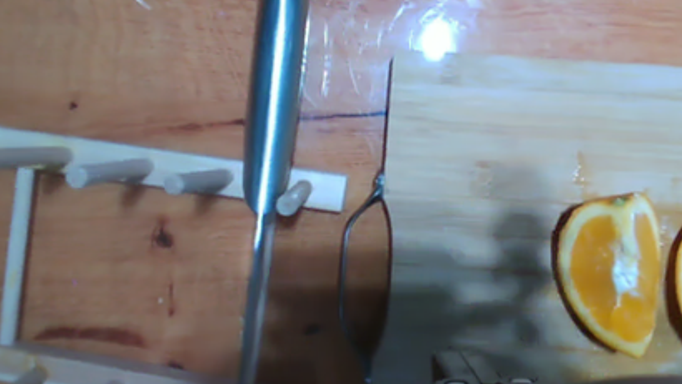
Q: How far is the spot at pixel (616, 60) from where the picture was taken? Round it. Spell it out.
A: Forty centimetres.
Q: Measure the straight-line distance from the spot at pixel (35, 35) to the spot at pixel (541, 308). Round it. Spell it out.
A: Thirty-one centimetres.
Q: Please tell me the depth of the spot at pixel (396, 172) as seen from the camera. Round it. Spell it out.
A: Thirty-nine centimetres.
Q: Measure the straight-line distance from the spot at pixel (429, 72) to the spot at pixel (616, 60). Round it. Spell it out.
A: Ten centimetres.
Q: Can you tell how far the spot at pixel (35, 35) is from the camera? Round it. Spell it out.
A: Forty-one centimetres.
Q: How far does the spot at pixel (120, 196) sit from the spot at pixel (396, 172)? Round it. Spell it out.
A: Fifteen centimetres.
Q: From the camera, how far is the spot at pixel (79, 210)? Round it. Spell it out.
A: Forty-two centimetres.
